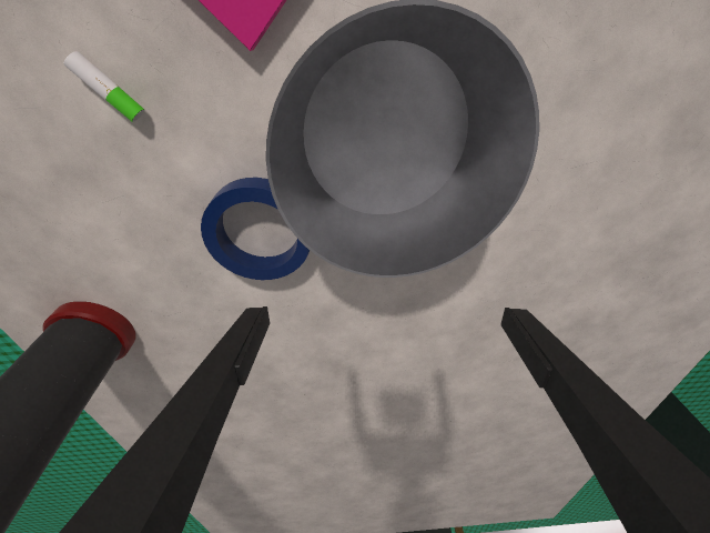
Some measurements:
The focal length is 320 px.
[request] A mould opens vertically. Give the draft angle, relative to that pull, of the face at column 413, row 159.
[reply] 90 degrees
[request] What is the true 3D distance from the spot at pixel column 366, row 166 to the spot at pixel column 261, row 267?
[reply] 14.8 centimetres
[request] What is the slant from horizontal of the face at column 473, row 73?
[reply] 77 degrees
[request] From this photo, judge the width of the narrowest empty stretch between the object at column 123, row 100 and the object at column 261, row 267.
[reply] 8.0 centimetres
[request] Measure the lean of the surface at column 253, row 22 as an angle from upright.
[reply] 90 degrees
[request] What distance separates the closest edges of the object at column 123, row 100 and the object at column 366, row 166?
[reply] 11.9 centimetres
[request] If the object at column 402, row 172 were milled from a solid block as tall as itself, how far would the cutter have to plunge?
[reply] 7.9 centimetres
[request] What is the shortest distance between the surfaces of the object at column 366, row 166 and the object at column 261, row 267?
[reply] 1.8 centimetres
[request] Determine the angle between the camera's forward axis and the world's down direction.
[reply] 36 degrees
